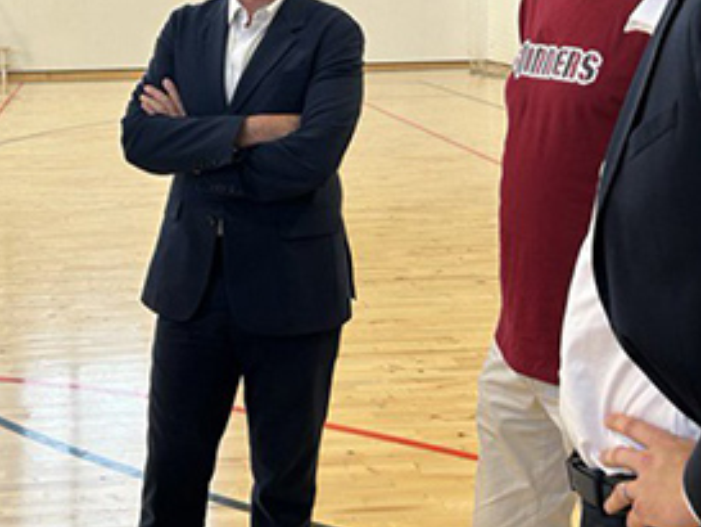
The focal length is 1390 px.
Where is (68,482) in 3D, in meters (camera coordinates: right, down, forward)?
(-0.91, 0.70, 4.47)

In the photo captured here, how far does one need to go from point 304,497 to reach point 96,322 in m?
3.51

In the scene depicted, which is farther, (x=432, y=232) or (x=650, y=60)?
(x=432, y=232)

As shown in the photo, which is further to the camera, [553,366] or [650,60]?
[553,366]

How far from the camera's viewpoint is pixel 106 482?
449 cm

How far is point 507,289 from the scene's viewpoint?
8.52 feet

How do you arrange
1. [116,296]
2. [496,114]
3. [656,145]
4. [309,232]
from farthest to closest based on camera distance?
[496,114]
[116,296]
[309,232]
[656,145]

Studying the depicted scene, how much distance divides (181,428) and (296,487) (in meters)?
0.29

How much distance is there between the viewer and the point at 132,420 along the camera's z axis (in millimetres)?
5092

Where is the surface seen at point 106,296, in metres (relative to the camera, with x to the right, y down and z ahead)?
(-1.23, 0.17, 6.96)

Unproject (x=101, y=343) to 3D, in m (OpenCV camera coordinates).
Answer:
(-1.10, 0.35, 6.11)

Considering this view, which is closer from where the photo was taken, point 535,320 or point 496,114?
point 535,320

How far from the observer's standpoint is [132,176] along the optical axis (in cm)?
1092

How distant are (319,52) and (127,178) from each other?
7804 millimetres

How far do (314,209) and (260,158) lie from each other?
17cm

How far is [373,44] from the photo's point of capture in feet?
65.4

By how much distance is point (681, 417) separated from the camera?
1.54 metres

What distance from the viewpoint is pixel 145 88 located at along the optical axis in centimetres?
321

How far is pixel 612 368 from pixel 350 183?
8.69m

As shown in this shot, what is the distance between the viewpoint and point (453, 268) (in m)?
7.62

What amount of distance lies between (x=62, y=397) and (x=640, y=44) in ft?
11.3

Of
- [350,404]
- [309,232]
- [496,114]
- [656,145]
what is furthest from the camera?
[496,114]

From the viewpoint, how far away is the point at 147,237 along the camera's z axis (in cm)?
847
